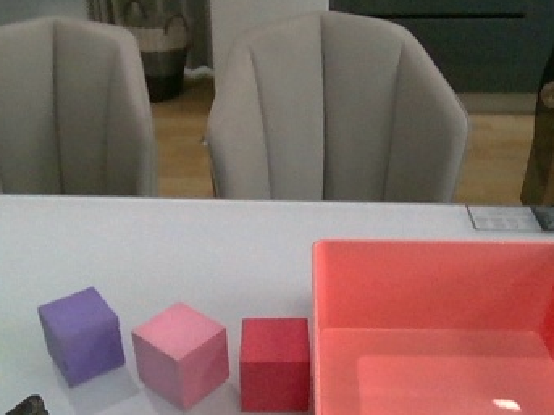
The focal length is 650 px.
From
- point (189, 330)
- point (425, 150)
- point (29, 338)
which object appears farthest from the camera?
point (425, 150)

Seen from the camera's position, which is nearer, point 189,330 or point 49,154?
point 189,330

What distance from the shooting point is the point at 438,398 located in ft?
1.858

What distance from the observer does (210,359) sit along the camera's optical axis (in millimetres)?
563

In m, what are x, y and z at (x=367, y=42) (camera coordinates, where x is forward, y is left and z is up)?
(1.100, -0.149, 0.269)

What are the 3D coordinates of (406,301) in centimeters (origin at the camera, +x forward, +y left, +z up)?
(63.9, -12.9, -9.4)

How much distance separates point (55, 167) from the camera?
1252mm

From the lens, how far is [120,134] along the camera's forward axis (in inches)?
45.41

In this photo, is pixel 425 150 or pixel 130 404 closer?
pixel 130 404

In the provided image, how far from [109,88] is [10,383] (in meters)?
0.669

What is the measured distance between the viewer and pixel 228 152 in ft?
3.388

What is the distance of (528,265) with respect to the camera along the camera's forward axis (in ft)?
2.023

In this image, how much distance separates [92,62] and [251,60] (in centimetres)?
28.7

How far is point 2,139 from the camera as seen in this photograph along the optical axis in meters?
1.231

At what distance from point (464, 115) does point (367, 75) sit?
172 mm

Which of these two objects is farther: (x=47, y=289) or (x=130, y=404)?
(x=47, y=289)

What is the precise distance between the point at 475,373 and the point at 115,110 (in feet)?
2.598

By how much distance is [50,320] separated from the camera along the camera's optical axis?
57.6cm

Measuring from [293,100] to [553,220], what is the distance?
1.496ft

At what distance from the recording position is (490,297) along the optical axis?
635mm

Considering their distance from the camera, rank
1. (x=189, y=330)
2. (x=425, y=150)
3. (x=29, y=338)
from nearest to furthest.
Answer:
(x=189, y=330)
(x=29, y=338)
(x=425, y=150)

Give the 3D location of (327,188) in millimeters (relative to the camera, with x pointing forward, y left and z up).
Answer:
(1161, -89, 33)

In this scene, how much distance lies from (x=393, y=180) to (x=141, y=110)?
1.492 feet
